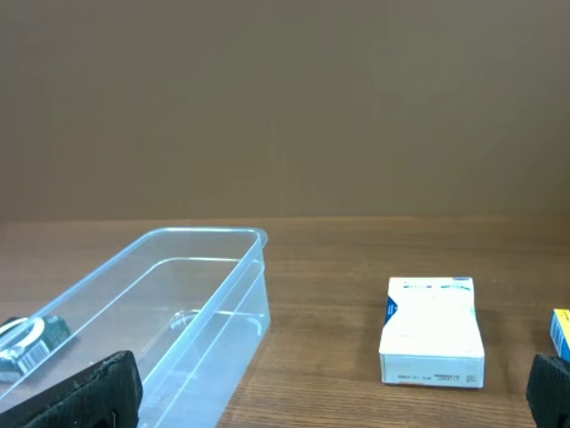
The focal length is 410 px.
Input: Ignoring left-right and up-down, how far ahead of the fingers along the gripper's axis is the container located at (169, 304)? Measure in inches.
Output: 11.0
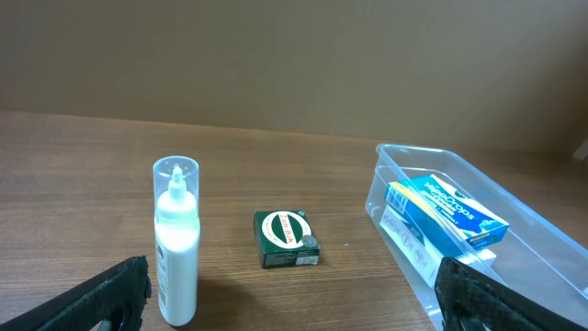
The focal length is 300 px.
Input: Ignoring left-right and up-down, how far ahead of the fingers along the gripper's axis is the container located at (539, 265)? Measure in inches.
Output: 6.3
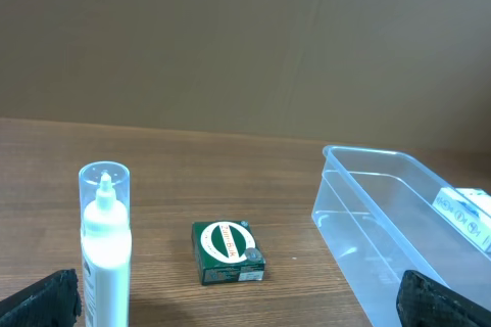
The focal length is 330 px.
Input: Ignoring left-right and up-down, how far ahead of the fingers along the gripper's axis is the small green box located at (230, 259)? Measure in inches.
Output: 7.0
